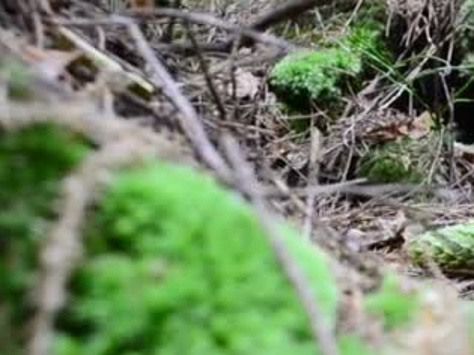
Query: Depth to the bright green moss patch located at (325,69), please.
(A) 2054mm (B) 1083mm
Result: (B) 1083mm
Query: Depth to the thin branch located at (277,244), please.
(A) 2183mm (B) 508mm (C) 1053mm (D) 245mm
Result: (B) 508mm
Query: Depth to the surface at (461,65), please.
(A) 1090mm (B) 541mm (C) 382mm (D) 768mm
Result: (A) 1090mm
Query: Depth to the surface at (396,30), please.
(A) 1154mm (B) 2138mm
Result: (A) 1154mm
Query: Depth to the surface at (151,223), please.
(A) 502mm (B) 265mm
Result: (A) 502mm
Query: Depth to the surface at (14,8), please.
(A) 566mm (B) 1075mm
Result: (A) 566mm
